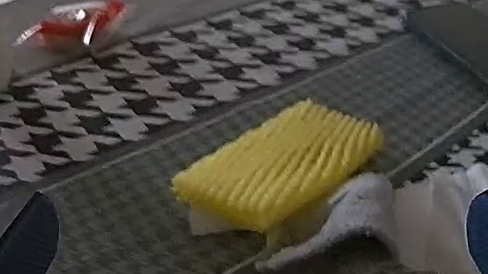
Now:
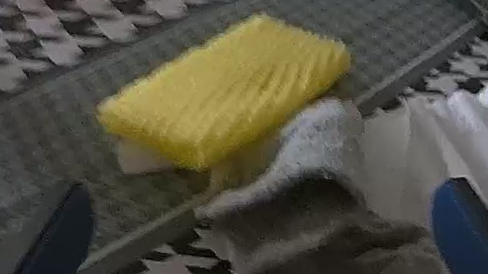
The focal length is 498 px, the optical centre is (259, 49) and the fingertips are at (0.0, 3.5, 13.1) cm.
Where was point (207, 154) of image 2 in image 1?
[269, 218]
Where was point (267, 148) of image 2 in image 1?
[316, 214]
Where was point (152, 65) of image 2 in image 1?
[214, 143]
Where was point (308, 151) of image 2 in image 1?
[352, 215]
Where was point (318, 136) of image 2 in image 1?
[360, 203]
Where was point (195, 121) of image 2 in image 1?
[256, 191]
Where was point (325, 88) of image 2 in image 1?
[362, 164]
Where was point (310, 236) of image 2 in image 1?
out of view
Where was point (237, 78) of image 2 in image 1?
[289, 155]
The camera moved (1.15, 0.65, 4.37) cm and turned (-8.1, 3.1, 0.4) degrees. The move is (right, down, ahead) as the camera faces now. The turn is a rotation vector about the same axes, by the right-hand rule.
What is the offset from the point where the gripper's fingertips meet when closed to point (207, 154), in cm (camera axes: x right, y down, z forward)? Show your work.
Match in image 1: (269, 218)
Lens distortion: small
Corrected for the turn = (269, 218) rotated by (8.1, -3.1, -0.4) degrees = (243, 143)
Parallax in x = 243 - 207 = 36 px
Pixels from centre = 243 - 259 = -16 px
Depth = (focal length · move right - pixels from centre · move ahead) / parallax = (498 · 1.15 - (-16) · 4.37) / 36 = (572.7 - (-69.92)) / 36 = 642.62 / 36 = 17.9 cm
Right of the camera = (x - centre x) · depth / focal length = (207 - 259) · 17.9 / 498 = -1.9 cm
Down from the camera = (y - centre y) · depth / focal length = (154 - 49) · 17.9 / 498 = 3.8 cm
From the fingertips = (right, down, depth) - fingertips = (-1.9, 3.8, 17.9) - (0.0, 3.5, 13.1) = (-1.9, 0.3, 4.8) cm
Would the fingertips close on that exact spot? no
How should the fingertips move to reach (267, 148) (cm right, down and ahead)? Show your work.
Match in image 1: (316, 214)
Lens distortion: too large to triangulate
Depth by eye ≈ 20.0 cm
Right of the camera = (x - centre x) · depth / focal length = (267 - 259) · 20.0 / 498 = 0.3 cm
Down from the camera = (y - centre y) · depth / focal length = (148 - 49) · 20.0 / 498 = 4.0 cm
From the fingertips = (right, down, depth) - fingertips = (0.3, 4.0, 20.0) - (0.0, 3.5, 13.1) = (0.3, 0.5, 6.9) cm
Would the fingertips close on that exact spot? no
